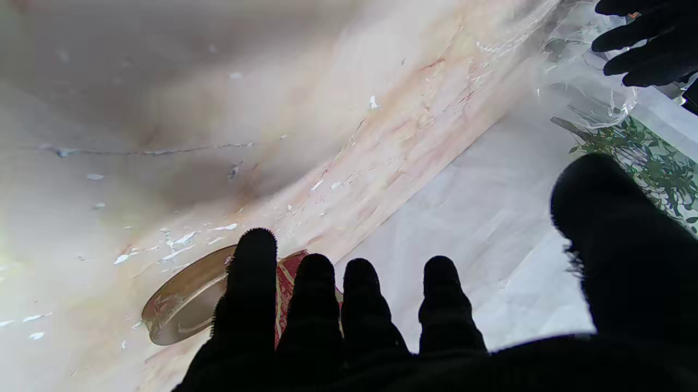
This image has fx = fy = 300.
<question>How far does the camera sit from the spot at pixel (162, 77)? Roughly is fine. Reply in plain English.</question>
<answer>Close to 4in.</answer>
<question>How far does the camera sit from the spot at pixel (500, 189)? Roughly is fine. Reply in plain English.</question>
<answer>Close to 27in.</answer>
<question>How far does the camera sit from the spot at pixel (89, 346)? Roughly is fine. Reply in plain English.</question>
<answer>Close to 7in.</answer>
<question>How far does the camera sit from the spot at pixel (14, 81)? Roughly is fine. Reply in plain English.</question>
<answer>Close to 3in.</answer>
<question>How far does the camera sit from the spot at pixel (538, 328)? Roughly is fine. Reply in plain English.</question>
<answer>Close to 21in.</answer>
